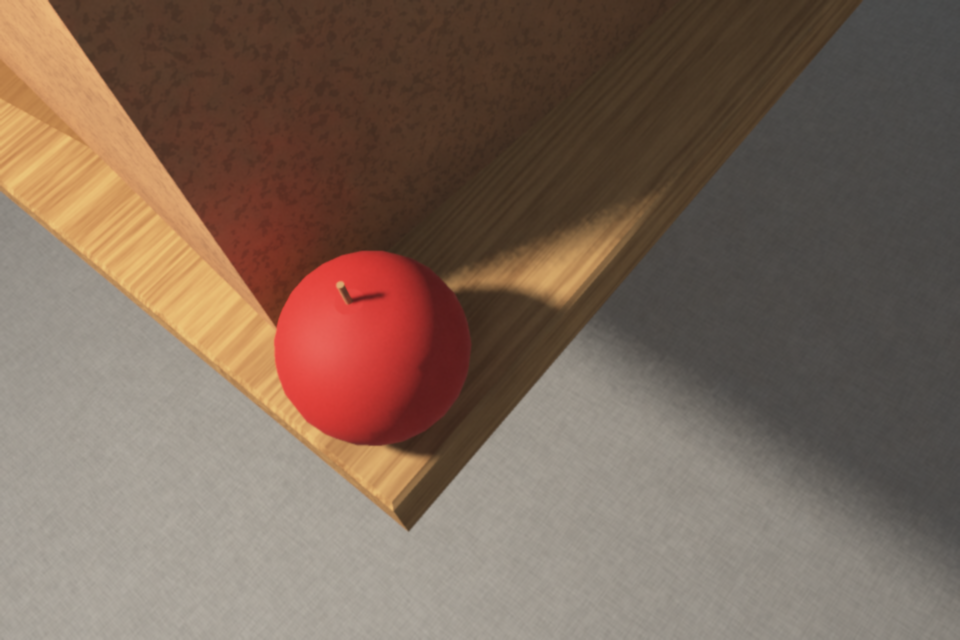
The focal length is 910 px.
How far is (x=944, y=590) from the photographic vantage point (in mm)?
887

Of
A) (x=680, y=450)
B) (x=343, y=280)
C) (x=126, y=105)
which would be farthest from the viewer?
(x=680, y=450)

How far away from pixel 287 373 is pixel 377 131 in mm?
96

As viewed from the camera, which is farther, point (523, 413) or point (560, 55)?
point (523, 413)

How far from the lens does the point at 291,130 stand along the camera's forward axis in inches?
11.80

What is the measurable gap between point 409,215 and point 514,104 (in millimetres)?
65

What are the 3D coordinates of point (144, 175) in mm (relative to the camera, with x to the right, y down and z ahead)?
(-123, -53, 332)

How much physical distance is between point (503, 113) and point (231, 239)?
0.13 m

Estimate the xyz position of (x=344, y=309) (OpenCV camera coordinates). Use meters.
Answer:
(-0.043, -0.003, 0.290)

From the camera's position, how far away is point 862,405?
99.4cm

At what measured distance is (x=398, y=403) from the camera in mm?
291

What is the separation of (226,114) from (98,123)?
80mm

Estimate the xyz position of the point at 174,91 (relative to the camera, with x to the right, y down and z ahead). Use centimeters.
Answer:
(-8.7, -6.5, 25.9)

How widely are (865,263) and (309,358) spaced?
94.8 centimetres

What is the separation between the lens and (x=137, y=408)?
3.724 feet

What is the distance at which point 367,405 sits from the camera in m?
0.29

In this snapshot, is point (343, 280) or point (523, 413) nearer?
point (343, 280)

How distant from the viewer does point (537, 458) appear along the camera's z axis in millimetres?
1020

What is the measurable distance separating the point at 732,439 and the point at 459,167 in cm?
70.8

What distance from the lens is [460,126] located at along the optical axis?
36.3 centimetres

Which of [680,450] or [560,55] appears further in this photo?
[680,450]

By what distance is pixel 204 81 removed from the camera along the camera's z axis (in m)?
0.26

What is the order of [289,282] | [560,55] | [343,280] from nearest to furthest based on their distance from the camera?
[343,280]
[289,282]
[560,55]
